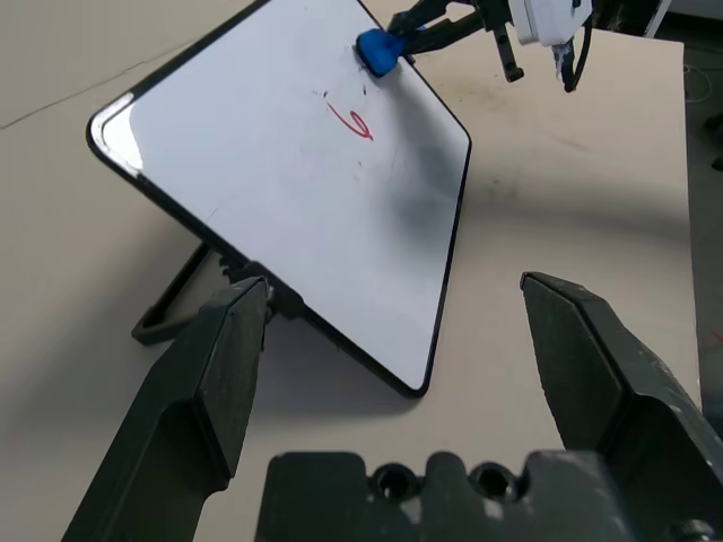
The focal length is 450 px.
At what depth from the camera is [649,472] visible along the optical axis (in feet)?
0.236

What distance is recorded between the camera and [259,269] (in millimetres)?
124

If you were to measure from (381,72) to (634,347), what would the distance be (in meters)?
0.178

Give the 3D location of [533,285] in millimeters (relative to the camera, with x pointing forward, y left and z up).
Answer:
(111, -42, -3)

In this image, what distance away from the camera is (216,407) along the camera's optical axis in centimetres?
7.5

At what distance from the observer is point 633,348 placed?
0.272 feet

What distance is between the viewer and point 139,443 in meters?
0.061

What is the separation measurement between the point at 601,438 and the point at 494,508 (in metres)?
0.033

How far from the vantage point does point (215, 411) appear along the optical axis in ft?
0.243

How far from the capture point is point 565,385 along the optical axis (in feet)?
0.309

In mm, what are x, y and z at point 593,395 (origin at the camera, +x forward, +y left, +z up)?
(83, -43, -23)

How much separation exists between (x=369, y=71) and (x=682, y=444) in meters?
0.196

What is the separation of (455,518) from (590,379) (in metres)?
0.046

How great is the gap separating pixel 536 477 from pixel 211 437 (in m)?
0.050

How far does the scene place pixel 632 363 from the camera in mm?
80

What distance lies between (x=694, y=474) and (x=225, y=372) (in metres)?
0.075

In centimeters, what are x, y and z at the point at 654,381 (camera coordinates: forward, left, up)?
(7.6, -5.0, -1.8)

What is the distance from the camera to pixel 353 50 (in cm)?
20.8
